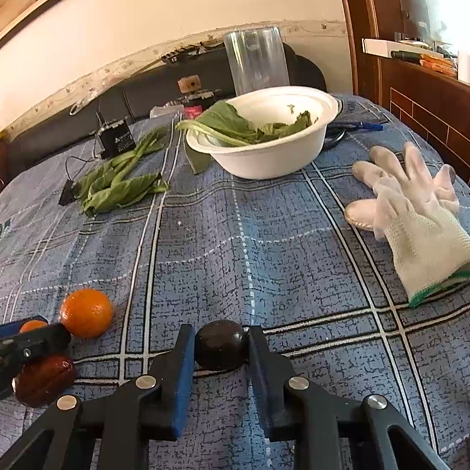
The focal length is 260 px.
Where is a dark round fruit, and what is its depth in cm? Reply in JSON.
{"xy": [220, 348], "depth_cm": 11.8}
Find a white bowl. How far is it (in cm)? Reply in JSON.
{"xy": [277, 158], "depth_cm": 19.7}
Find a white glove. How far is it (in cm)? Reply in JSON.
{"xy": [434, 252], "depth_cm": 11.6}
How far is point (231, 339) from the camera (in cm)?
11.9
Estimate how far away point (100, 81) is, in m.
1.112
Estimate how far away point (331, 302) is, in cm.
13.5
